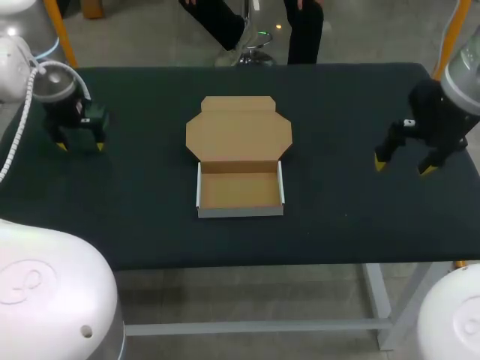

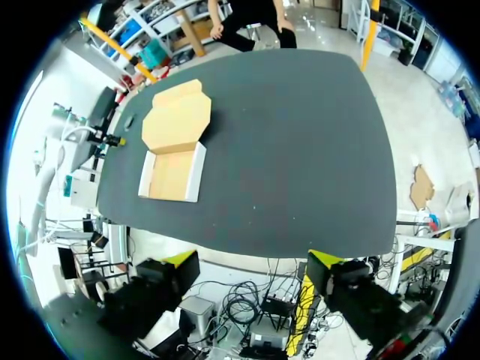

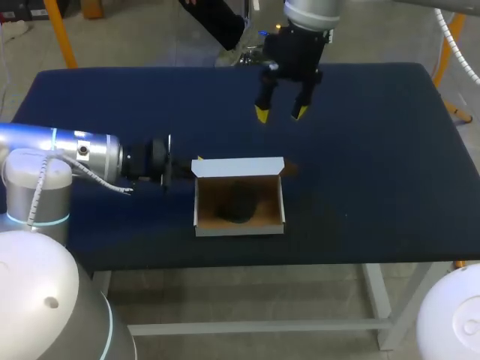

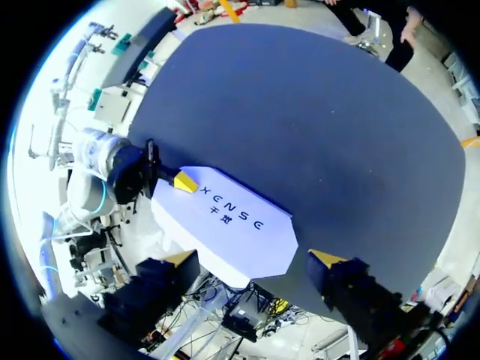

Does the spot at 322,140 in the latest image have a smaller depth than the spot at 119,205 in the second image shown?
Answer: Yep.
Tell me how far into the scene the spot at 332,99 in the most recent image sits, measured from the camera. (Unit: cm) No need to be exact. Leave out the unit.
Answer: 26
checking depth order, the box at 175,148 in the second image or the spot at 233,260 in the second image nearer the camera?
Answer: box at 175,148 in the second image
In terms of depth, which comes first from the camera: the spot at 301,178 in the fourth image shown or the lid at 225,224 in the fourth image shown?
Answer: lid at 225,224 in the fourth image shown
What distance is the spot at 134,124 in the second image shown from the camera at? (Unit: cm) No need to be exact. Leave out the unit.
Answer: 52
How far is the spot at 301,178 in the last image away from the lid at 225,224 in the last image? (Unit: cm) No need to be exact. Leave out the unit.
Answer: 17
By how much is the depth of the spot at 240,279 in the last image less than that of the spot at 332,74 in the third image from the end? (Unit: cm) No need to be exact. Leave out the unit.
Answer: 17
